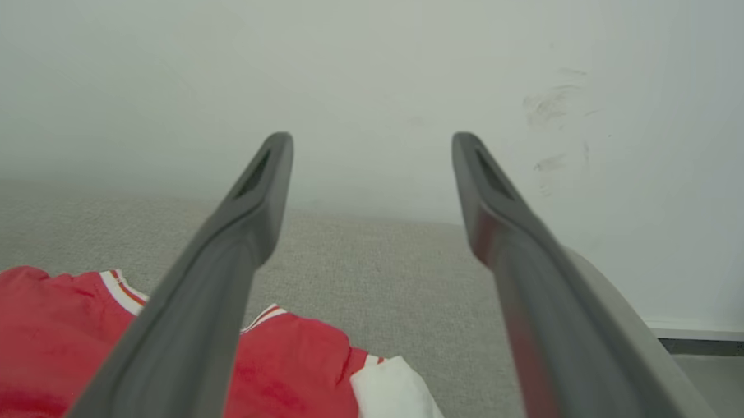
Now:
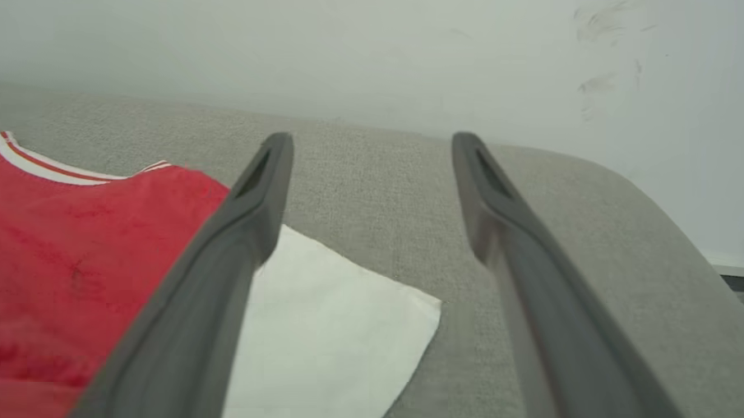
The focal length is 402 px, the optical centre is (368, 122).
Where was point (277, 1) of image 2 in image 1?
[258, 96]
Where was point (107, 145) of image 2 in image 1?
[98, 245]
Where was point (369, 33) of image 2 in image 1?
[342, 123]
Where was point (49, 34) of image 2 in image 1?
[41, 127]
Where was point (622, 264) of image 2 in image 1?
hidden
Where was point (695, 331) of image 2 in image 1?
hidden
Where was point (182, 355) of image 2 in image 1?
on the gripper
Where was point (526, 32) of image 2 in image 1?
[483, 120]
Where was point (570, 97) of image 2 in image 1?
[527, 175]
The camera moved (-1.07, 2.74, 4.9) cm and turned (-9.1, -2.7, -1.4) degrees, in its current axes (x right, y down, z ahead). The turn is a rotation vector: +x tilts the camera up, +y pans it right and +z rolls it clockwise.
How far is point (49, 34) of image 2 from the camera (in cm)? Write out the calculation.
In image 1: (41, 127)
Lens distortion: too large to triangulate
Estimated depth ≈ 56.8 cm
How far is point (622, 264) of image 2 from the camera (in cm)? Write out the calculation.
In image 1: hidden, so can't triangulate
Estimated depth ≈ 29.0 cm
